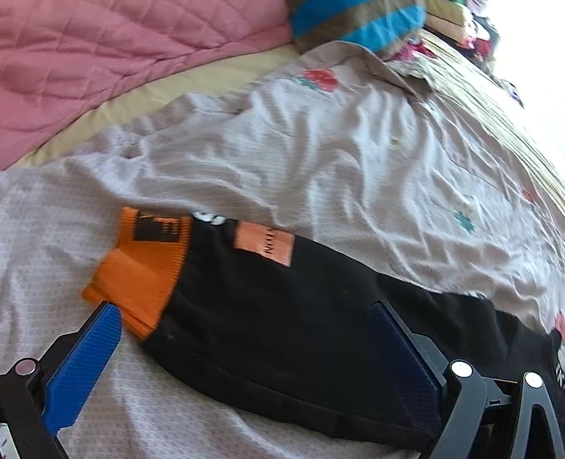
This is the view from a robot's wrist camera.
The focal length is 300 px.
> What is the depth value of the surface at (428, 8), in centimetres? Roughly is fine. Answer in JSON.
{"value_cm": 117}
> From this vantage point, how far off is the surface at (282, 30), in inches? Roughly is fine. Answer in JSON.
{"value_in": 18}
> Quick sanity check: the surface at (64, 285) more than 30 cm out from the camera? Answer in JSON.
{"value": false}
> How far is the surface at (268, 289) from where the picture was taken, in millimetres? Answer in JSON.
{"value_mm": 195}
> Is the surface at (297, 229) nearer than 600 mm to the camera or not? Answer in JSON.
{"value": true}
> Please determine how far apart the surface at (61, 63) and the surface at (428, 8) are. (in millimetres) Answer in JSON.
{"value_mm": 1746}
